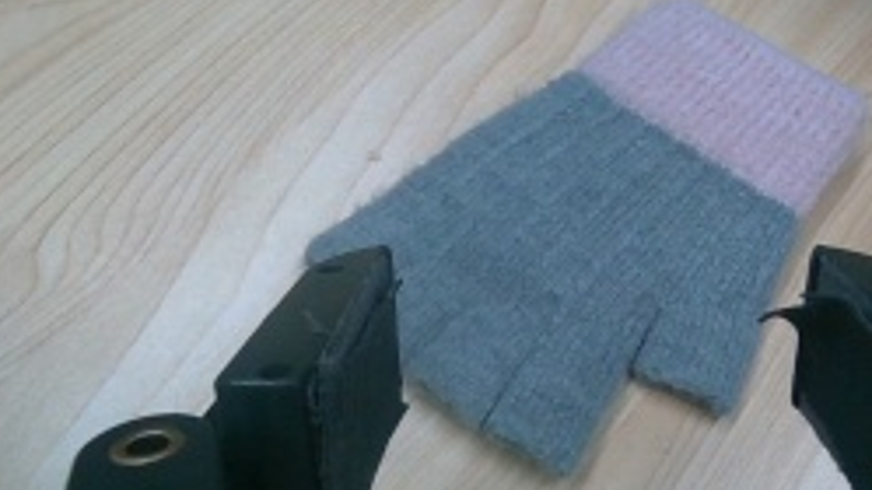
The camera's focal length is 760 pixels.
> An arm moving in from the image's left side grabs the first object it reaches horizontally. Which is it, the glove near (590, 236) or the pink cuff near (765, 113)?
the glove
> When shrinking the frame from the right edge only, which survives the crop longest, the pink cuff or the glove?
the glove
